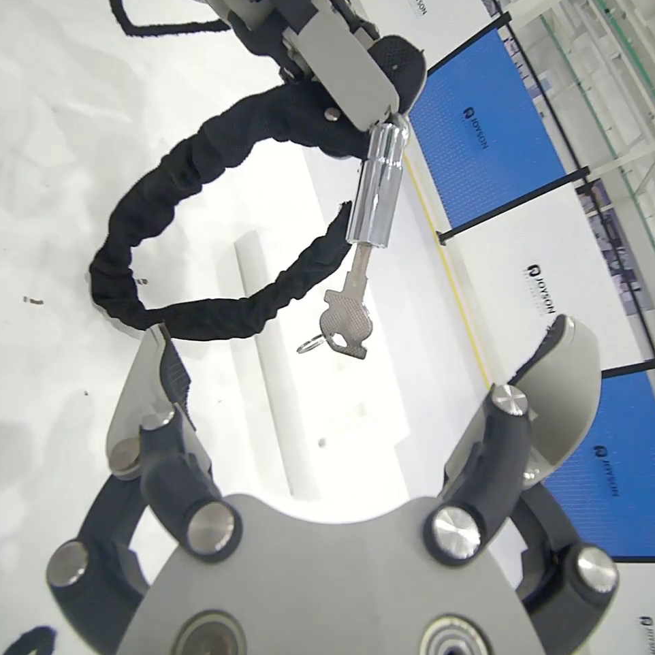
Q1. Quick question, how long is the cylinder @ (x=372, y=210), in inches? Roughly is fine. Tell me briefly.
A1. Probably 2 in.

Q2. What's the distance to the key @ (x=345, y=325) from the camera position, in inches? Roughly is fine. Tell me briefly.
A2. It's about 6 in away.

